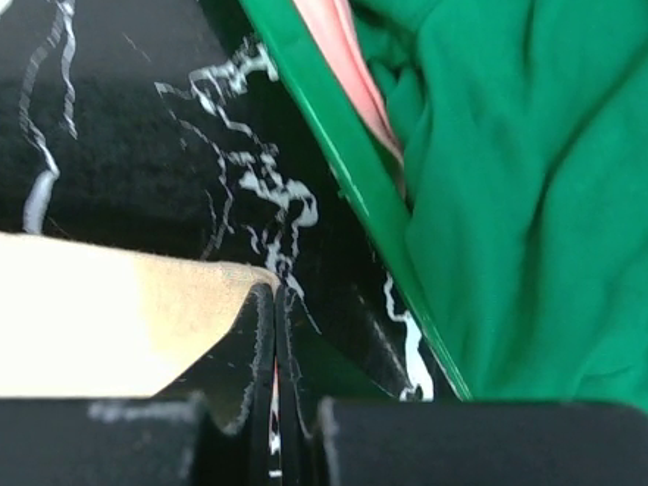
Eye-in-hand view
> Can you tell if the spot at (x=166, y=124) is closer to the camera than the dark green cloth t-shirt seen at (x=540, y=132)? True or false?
False
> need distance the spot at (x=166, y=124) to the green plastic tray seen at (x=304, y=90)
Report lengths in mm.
79 mm
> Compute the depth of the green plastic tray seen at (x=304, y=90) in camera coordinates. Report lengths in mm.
153 mm
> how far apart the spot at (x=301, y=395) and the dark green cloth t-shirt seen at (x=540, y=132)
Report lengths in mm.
111 mm
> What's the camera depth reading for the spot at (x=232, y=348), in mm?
101 mm
